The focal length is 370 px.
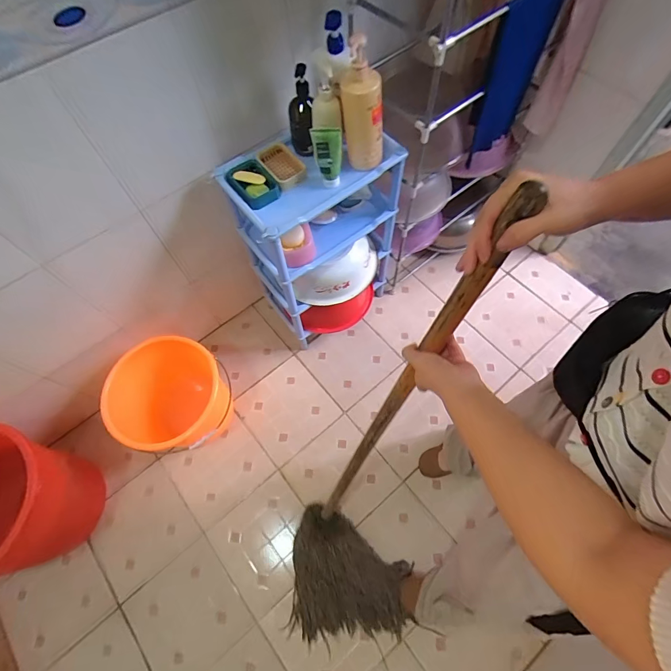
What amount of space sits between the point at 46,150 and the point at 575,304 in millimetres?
1685

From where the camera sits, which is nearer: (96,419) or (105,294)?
(105,294)

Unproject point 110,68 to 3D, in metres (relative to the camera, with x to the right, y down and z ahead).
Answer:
(-0.439, -0.521, 0.717)

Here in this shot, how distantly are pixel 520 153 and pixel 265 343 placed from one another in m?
1.174

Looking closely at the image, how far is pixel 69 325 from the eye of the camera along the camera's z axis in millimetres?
993

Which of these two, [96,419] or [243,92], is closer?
[243,92]

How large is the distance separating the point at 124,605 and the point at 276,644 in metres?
0.463

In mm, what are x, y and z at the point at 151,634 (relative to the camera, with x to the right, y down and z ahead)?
(-530, 860, 1058)

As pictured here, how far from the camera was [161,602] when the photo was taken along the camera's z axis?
1082 millimetres

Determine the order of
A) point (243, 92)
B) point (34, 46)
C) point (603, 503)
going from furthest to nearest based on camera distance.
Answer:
point (243, 92) → point (34, 46) → point (603, 503)

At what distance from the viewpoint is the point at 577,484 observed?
0.309m

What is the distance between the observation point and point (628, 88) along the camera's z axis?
1206 mm

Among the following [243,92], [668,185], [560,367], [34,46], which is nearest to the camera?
[668,185]

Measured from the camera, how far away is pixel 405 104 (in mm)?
1019

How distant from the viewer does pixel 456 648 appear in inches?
39.94

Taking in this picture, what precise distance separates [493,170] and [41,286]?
1.345 meters

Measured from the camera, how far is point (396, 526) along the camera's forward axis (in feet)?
3.786

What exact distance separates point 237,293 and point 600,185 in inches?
46.34

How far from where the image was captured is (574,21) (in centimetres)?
88.6

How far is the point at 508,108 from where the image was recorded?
1.011 meters

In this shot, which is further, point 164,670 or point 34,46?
point 164,670

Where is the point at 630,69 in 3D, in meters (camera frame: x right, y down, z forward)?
(0.925, -0.835, 1.153)

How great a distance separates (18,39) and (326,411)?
1.134m
